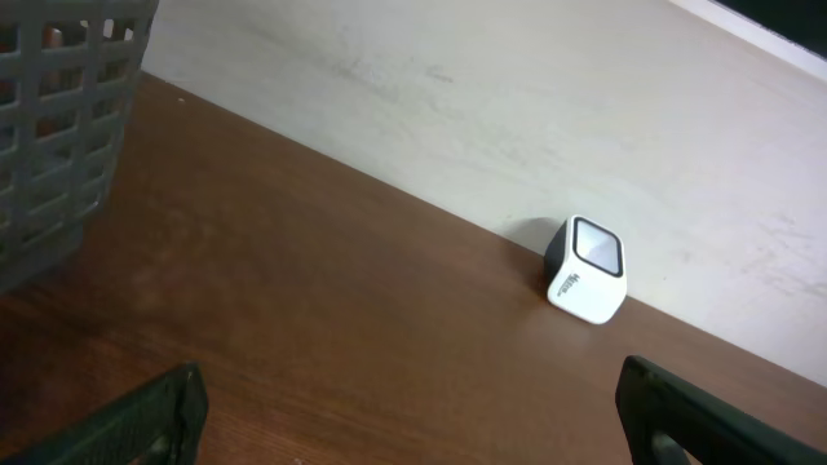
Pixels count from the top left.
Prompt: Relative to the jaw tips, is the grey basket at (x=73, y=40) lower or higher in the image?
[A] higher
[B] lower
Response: A

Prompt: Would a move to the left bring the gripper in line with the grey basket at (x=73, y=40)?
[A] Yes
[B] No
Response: A

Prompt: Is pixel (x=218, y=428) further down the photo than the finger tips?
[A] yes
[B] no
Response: A

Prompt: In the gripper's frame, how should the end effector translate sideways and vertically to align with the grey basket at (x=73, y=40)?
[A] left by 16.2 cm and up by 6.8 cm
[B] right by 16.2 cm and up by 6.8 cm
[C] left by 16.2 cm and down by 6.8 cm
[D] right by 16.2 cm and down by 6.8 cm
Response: A

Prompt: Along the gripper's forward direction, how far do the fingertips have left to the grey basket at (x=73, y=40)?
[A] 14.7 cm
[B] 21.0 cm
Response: A

